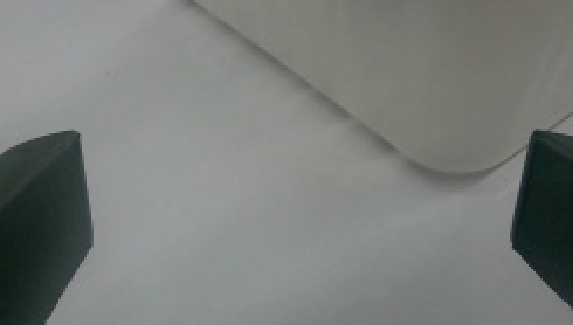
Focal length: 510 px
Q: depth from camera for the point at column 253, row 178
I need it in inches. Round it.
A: Roughly 8in from the viewpoint.
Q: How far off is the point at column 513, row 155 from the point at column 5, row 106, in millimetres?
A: Roughly 228mm.
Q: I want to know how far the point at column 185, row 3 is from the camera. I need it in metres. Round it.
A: Around 0.30m.
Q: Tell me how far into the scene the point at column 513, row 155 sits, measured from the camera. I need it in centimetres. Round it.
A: Maybe 19cm.
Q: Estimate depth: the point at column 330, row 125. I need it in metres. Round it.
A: Looks like 0.21m.
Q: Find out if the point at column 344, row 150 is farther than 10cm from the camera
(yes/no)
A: yes
